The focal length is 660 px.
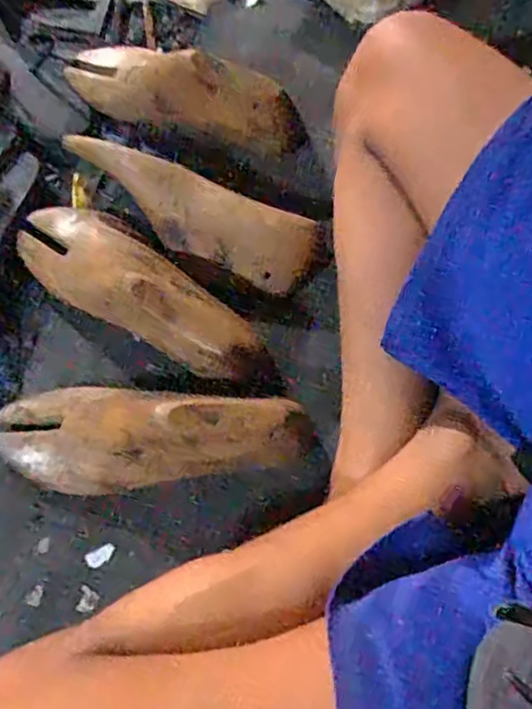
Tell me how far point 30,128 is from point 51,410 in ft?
0.856

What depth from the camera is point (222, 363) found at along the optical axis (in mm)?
499

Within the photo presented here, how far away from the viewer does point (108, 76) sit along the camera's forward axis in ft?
2.020

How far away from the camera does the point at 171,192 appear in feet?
1.755

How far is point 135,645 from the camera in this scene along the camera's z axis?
0.339 m

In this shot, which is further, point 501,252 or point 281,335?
point 281,335

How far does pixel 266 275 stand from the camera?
0.533 m

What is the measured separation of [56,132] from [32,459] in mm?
294

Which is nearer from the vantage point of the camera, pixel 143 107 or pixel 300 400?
pixel 300 400

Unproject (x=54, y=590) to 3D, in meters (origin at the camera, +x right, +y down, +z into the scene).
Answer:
(-0.161, 0.180, 0.514)

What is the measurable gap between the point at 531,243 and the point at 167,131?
35.4 cm

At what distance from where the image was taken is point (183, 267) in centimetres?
54.7

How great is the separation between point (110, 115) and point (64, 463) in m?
0.328

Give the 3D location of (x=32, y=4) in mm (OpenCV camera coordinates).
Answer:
(-230, -345, 643)

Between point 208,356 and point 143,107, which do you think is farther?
point 143,107

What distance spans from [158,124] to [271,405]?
30.7 centimetres

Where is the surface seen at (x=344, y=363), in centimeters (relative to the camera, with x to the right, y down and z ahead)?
(6.0, 0.7, 50.3)

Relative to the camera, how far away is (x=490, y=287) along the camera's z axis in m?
0.435

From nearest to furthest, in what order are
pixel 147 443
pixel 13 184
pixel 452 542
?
pixel 452 542 → pixel 147 443 → pixel 13 184

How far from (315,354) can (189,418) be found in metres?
0.114

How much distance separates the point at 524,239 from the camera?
1.384 ft

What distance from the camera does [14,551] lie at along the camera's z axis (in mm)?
526

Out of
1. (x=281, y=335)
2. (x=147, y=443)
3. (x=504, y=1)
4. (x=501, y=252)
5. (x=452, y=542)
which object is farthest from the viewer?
(x=504, y=1)
